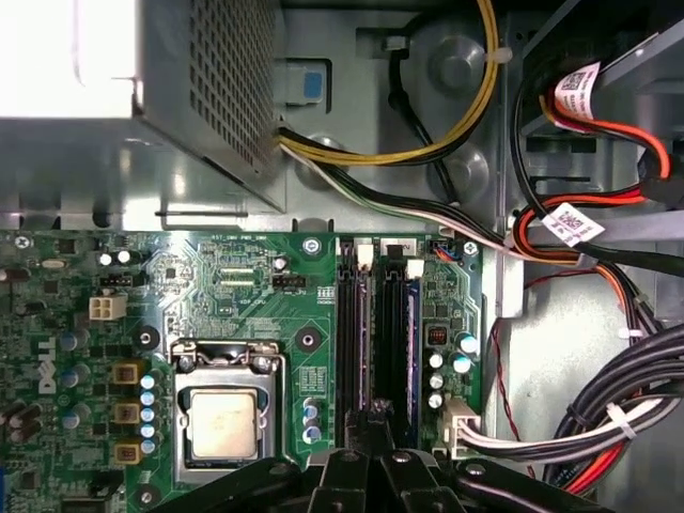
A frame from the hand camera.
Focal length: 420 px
<question>distance from camera to the green motherboard near (230, 278)? Reply in plain English.</question>
<answer>Relative to the camera, the green motherboard near (230, 278) sits at a depth of 7.7 inches.</answer>
<question>distance from camera to the ram near (404, 321)? Reply in plain English.</question>
<answer>Relative to the camera, the ram near (404, 321) sits at a depth of 7.2 inches.</answer>
<question>distance from camera to point (546, 495)? Reply in plain English.</question>
<answer>Relative to the camera, point (546, 495) sits at a depth of 3.6 inches.</answer>
